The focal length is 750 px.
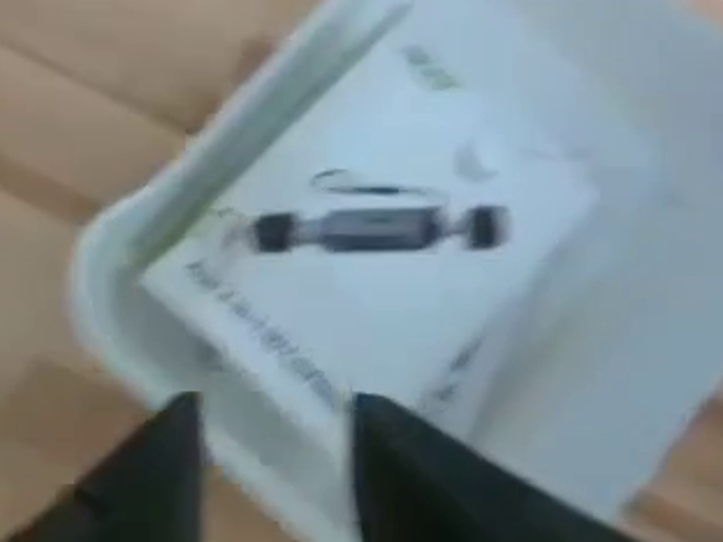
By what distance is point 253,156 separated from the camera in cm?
22.0

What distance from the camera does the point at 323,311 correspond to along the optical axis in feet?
0.72

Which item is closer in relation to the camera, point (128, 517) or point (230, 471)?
point (128, 517)

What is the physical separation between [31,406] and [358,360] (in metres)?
0.10

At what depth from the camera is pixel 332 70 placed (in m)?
0.23

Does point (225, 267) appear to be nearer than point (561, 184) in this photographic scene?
Yes

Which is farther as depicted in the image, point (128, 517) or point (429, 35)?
point (429, 35)

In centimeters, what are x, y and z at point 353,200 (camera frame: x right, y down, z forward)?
(-0.3, -2.1, 22.6)

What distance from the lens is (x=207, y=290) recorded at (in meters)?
0.21

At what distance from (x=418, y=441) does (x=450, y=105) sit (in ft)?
0.54

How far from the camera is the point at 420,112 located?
234 millimetres

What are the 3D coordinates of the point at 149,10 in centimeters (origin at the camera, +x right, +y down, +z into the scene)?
(-7.2, -8.9, 25.2)

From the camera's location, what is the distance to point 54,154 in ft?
0.78

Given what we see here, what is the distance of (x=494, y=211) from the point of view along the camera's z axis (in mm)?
240

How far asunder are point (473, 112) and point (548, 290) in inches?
2.36

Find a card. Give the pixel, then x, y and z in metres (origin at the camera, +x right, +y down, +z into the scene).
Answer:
[374,239], at (0.003, -0.009, 0.226)

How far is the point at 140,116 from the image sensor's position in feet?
0.81
